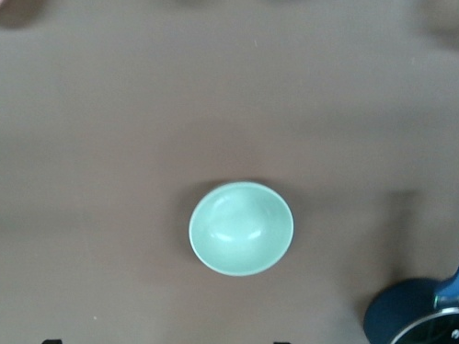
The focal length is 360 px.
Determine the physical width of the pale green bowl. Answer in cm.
about 13.5 centimeters

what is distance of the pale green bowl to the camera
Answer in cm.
about 50.5 centimeters

